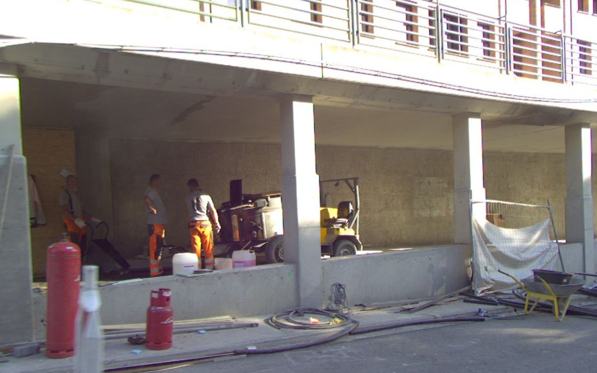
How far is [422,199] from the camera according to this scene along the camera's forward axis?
1560 cm

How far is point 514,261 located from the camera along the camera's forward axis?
397 inches

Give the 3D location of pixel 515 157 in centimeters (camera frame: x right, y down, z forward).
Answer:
(829, -105, 1842)

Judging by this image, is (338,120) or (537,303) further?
(338,120)

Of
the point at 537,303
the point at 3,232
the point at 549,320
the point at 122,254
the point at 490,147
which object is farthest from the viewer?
the point at 490,147

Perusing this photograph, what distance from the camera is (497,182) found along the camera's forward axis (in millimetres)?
17816

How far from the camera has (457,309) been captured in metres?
7.46

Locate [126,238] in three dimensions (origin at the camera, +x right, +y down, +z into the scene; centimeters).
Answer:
(-394, 113, 1015)

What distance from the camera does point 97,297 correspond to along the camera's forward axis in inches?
211

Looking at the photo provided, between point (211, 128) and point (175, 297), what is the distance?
531cm

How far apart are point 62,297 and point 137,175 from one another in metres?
6.29

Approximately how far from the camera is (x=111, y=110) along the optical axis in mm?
8100

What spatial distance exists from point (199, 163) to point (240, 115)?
8.07 ft

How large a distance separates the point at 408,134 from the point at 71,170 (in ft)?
29.0

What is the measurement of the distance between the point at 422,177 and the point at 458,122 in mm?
6244

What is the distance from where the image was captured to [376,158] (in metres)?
14.6

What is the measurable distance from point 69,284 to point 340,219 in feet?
20.9

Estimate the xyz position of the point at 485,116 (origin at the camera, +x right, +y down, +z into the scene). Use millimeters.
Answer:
(4088, -1447, 10530)

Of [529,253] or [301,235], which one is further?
[529,253]

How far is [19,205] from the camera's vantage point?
4940 millimetres

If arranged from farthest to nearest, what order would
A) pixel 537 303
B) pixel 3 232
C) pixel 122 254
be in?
pixel 122 254 → pixel 537 303 → pixel 3 232

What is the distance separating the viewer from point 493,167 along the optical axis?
1770 cm

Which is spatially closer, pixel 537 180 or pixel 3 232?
pixel 3 232
